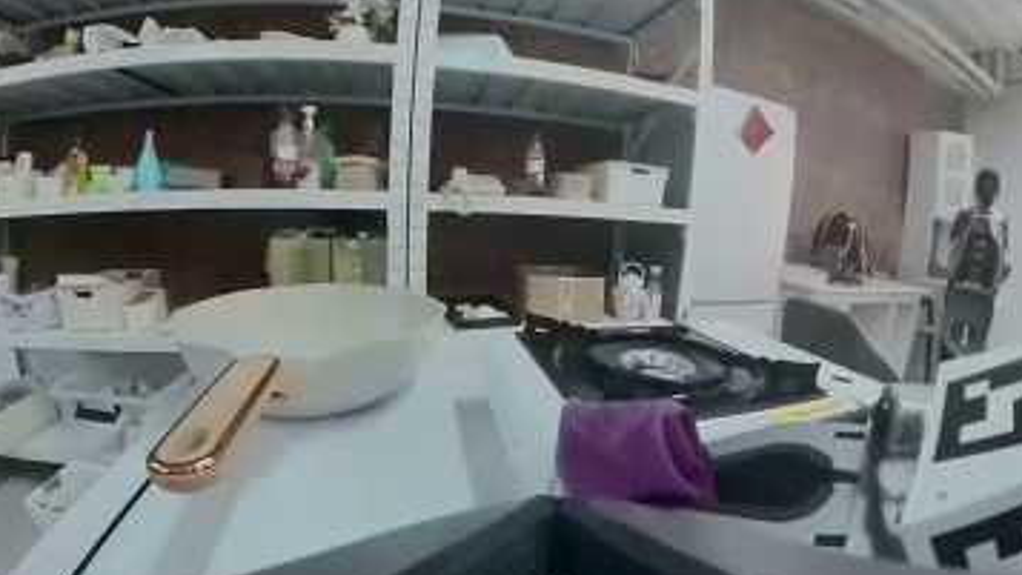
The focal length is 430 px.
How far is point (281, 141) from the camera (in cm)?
110.3
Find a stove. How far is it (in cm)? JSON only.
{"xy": [679, 364], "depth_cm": 38.1}
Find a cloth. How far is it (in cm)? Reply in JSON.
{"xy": [622, 450], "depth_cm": 18.7}
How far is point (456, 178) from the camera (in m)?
1.29
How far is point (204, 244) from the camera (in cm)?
156.1
